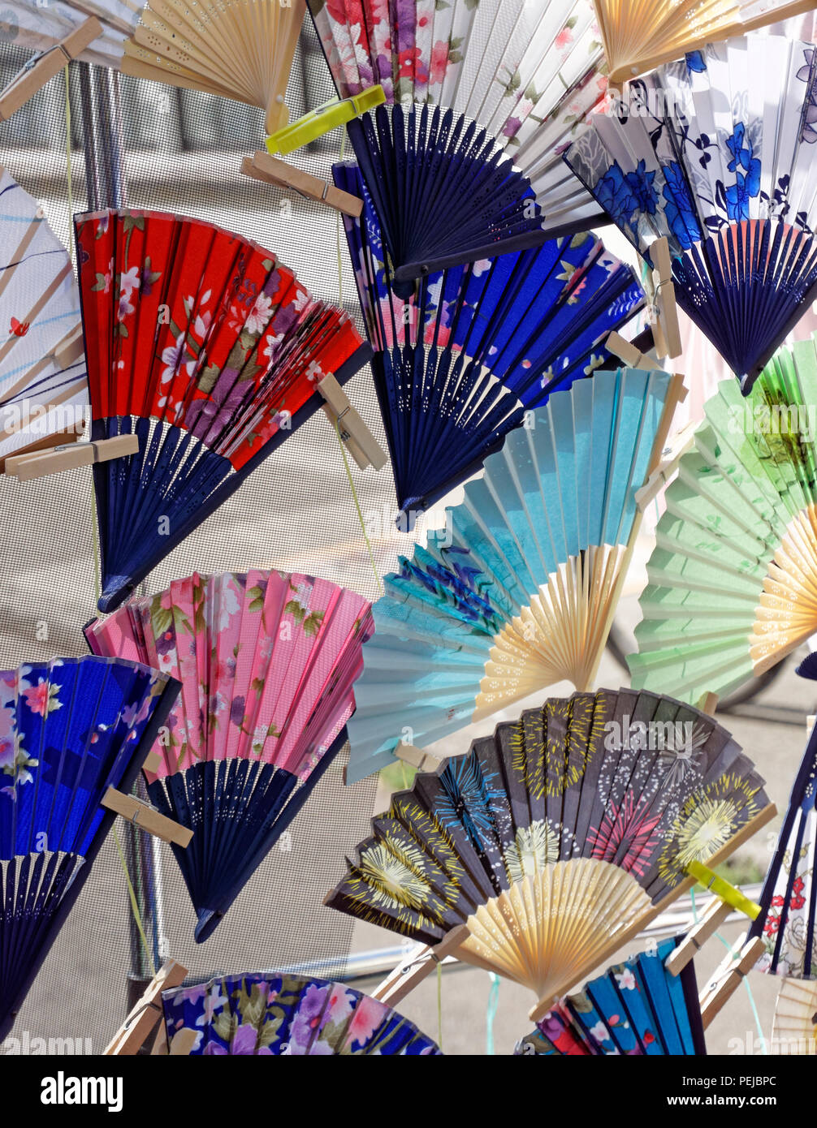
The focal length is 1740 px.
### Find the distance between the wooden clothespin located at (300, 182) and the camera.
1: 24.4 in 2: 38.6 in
2

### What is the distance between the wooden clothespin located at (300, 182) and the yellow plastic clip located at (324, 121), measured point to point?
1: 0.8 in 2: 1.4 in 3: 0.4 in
2

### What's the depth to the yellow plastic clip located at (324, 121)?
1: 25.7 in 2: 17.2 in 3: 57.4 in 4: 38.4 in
4

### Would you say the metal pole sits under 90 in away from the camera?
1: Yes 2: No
1

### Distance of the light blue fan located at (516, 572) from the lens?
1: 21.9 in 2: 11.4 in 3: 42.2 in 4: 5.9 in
3

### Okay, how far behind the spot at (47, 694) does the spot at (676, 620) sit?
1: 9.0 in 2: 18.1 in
1

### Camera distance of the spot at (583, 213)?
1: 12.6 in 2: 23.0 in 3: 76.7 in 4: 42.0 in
4

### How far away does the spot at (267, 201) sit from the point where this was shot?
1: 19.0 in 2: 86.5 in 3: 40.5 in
3

